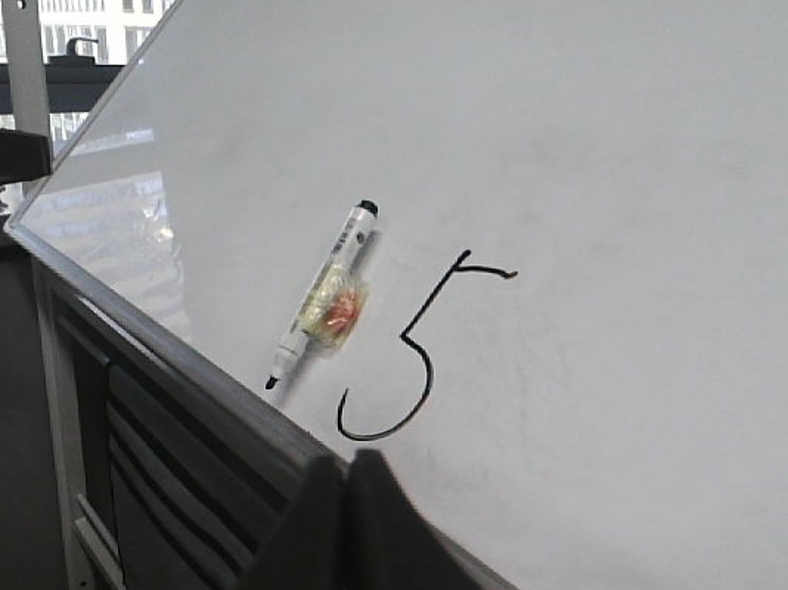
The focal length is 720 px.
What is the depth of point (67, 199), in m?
0.796
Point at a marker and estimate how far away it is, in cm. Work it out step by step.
Location: (363, 216)
Edge pixels: (269, 388), (371, 202)
Span in pixels = sqrt((371 - 269)^2 + (388 - 202)^2) = 212 px
Actual span: about 13.1 cm
Depth = focal length * actual span / span in pixels = 720 * 13.1 / 212 = 44.5 cm
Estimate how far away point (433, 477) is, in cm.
35.4
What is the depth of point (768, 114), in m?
0.344
